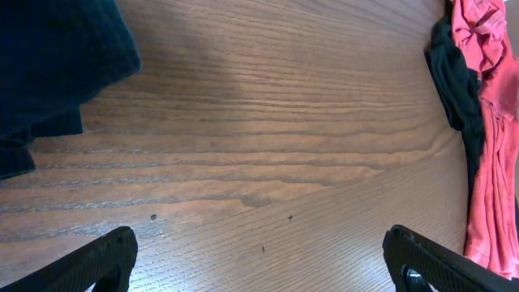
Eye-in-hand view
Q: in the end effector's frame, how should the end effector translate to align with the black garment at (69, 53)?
left by 5 cm; up by 6 cm
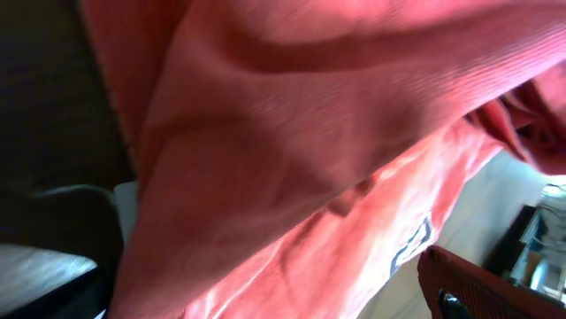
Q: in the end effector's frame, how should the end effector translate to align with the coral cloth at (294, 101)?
right by 0 cm; up by 5 cm
